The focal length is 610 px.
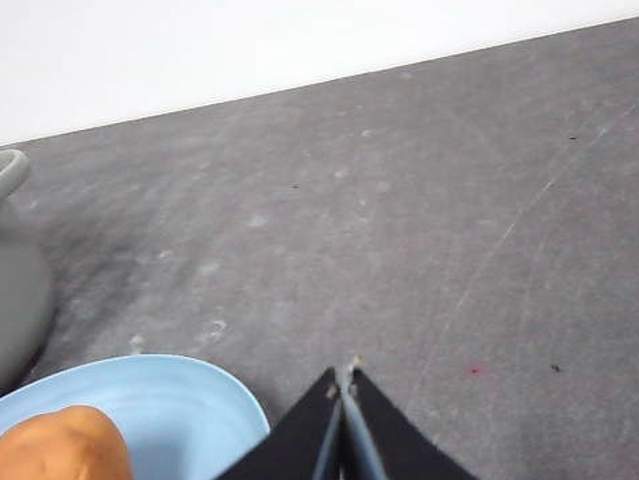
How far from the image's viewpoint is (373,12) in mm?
709

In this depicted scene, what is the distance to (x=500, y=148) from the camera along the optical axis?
478mm

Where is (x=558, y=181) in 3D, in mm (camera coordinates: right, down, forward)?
(163, -40, 412)

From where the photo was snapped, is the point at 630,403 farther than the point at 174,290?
No

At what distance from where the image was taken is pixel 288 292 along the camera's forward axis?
384 millimetres

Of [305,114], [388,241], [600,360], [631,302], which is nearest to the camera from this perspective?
[600,360]

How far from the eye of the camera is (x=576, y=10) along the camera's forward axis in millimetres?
670

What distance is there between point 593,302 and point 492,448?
104 millimetres

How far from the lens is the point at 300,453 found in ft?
0.294

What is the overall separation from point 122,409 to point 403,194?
24.7 cm

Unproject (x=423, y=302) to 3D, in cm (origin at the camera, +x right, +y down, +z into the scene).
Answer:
(5.9, 3.5, 34.0)

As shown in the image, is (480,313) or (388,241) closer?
(480,313)

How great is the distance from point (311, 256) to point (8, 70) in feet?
1.954

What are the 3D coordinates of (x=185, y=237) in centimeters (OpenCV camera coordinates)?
(-10.6, -0.2, 48.9)

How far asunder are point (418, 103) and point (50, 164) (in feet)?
1.428

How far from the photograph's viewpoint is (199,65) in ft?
2.533

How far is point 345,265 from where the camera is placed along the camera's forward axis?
394 millimetres

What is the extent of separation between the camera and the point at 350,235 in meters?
0.425

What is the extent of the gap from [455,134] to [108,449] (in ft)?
1.266

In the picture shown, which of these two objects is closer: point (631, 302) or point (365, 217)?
point (631, 302)

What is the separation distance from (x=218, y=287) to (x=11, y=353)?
0.126 metres

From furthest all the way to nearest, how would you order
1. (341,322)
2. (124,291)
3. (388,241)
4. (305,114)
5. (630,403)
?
1. (305,114)
2. (124,291)
3. (388,241)
4. (341,322)
5. (630,403)

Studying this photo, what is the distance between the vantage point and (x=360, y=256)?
0.399m
